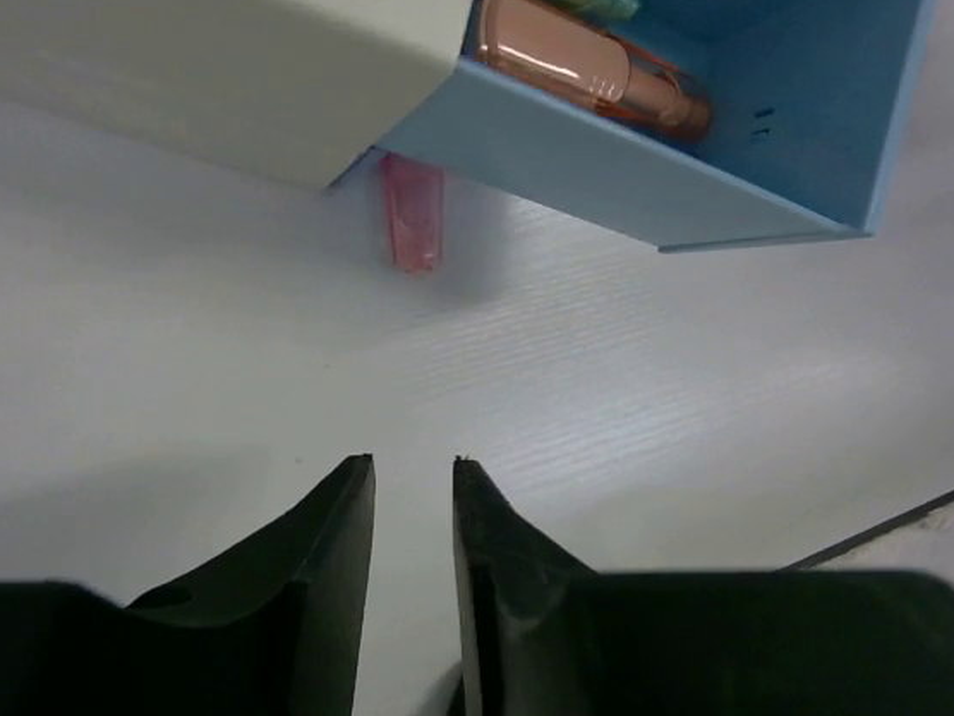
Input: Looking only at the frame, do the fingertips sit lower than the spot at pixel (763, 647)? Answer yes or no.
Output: No.
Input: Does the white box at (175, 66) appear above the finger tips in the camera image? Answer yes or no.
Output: Yes.
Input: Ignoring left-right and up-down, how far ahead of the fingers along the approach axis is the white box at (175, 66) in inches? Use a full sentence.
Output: The remaining forward travel before the fingers are even with the white box at (175, 66) is 2.9 inches.
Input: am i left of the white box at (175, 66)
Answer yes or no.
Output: No
